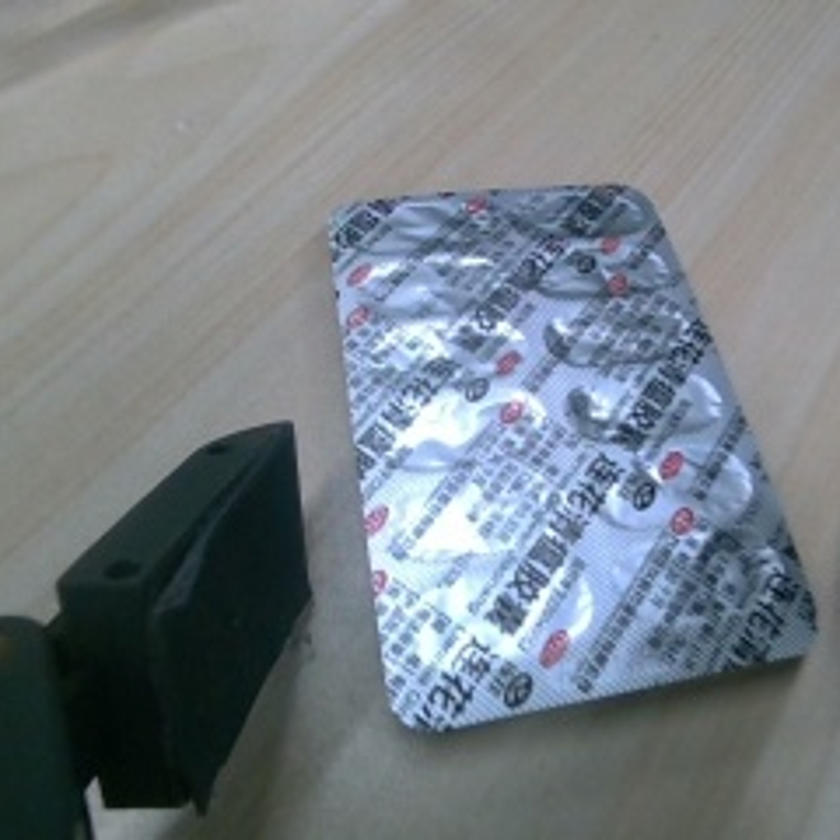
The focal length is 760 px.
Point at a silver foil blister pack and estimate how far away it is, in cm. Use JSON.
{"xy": [589, 572], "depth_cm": 10.1}
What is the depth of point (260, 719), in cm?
9.4
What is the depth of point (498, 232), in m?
0.127
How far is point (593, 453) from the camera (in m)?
0.109
